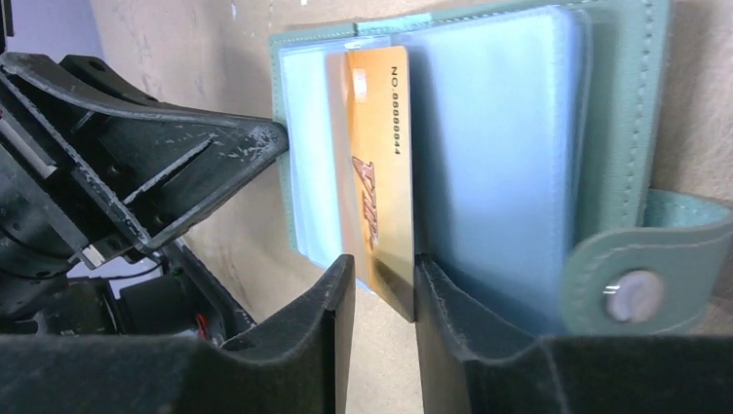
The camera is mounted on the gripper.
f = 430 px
point [495, 216] distance from viewpoint (centimeters) ... 10.3
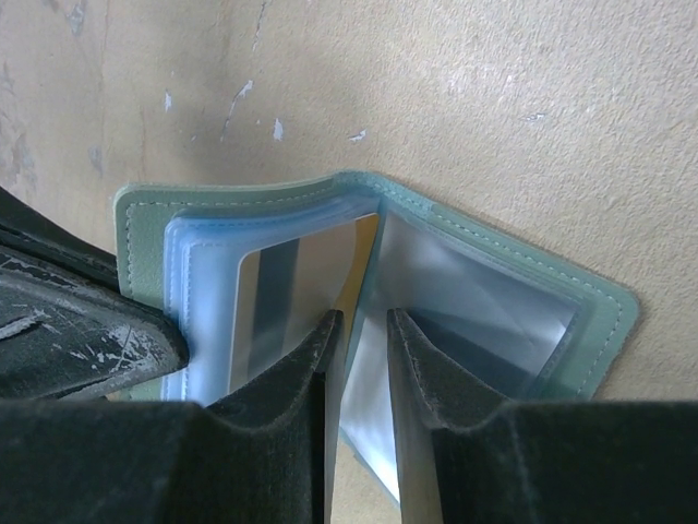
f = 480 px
point [219, 104] distance from viewpoint (centimeters) ... 18.7
